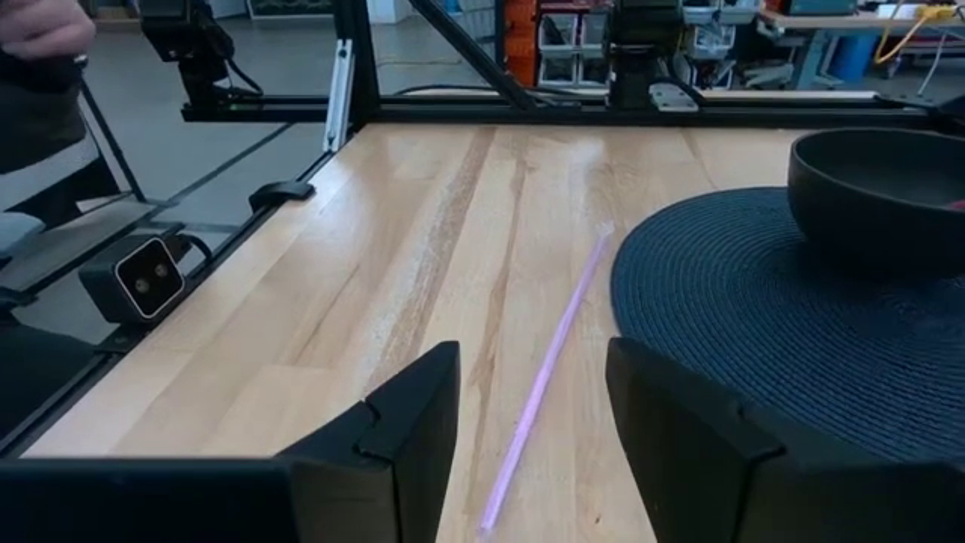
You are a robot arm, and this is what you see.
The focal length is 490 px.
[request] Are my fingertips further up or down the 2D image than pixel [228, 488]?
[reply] Up
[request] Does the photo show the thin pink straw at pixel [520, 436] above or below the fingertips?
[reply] Below
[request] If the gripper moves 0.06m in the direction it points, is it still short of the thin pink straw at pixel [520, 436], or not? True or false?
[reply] True
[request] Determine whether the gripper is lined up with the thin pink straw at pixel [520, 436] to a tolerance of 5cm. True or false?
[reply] False
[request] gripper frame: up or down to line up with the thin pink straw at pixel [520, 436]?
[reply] Down
